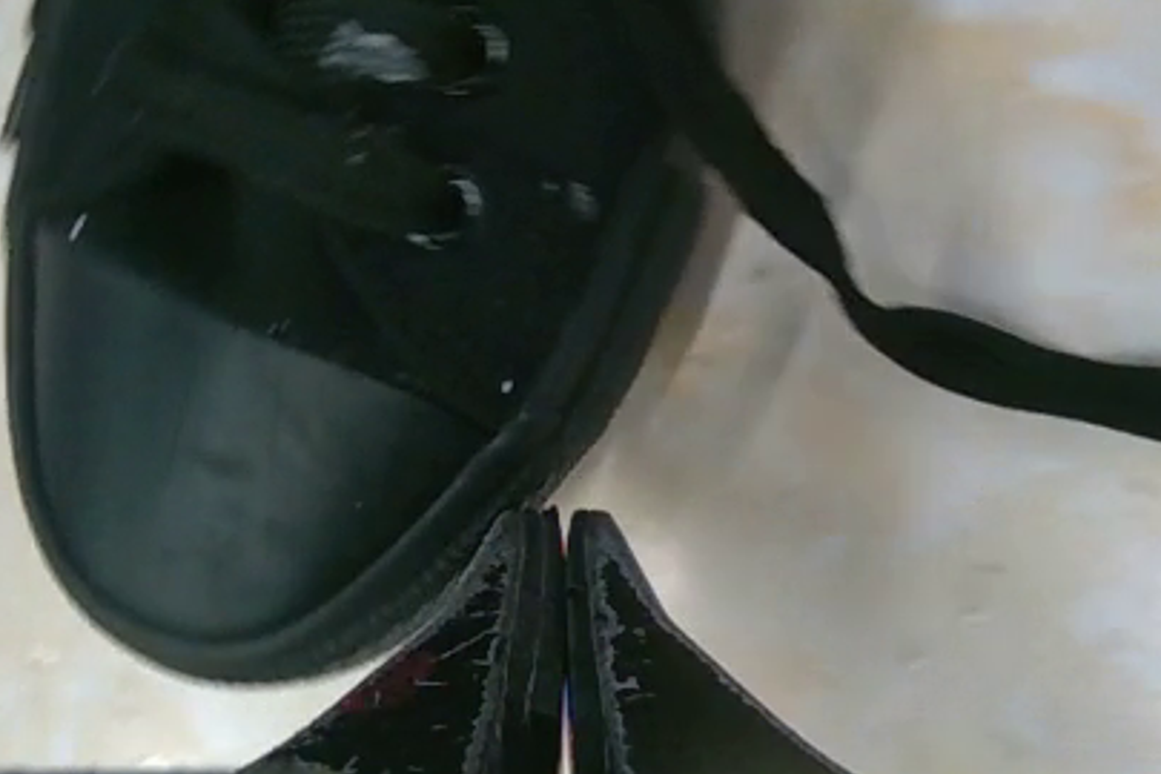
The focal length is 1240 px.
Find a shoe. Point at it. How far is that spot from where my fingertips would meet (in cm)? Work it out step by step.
Where the fingertips would meet: at (560, 532), depth ≈ 14.9 cm
Shoe: at (354, 216), depth ≈ 13.5 cm
Forward = object depth - fingertip depth = 13.5 - 14.9 = -1.4 cm
Right of the fingertips ≈ -2.2 cm
Down from the fingertips ≈ -3.6 cm
Straight-line distance = √(forward² + right² + down²) = √((-1.4)² + (-2.2)² + (-3.6)²) = 4.4 cm
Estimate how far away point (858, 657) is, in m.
0.169
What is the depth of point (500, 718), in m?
0.085
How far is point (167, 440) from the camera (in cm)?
14.7
